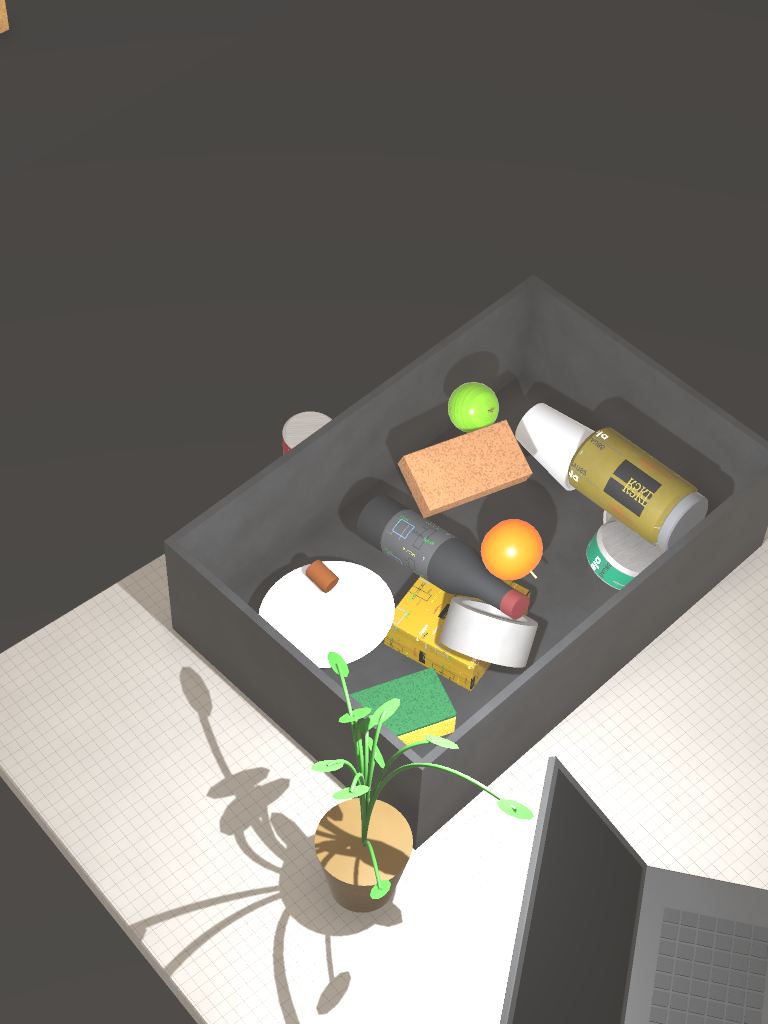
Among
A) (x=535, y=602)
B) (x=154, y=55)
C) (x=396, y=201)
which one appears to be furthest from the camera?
(x=154, y=55)

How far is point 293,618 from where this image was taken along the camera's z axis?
2.274 metres

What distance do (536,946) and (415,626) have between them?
1.567 feet

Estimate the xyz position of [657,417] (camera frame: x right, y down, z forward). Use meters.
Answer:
(0.332, -0.115, 2.385)

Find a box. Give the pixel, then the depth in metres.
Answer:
(464, 468), 2.276 metres

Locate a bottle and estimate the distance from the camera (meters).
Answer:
(435,555), 2.220 meters

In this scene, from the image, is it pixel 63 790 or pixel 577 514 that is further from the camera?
pixel 577 514

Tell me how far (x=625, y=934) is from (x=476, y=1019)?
17.8cm

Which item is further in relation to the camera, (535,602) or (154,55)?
(154,55)

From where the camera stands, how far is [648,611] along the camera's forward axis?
222.0 cm

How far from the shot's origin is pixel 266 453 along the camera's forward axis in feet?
11.570

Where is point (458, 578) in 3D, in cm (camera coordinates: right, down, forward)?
(8.4, 7.5, 220.5)

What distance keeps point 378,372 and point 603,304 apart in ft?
1.547

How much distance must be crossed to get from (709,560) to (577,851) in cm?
45.0

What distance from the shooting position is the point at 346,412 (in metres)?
2.278

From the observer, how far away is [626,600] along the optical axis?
84.23 inches

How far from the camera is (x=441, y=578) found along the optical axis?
2214 millimetres

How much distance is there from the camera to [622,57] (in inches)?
166.57

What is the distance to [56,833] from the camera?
2.123 metres
